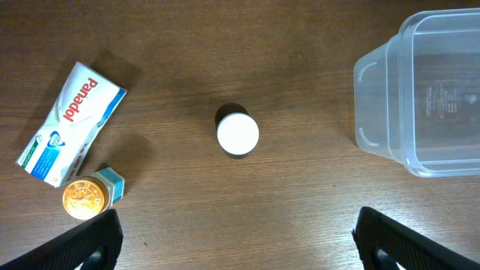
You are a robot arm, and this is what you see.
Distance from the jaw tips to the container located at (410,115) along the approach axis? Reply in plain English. In the gripper's forward direction, the gap from the tips to the container located at (410,115) measures 110 mm.
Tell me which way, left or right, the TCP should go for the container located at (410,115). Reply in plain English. With respect to the fingers, the container located at (410,115) is located on the right.
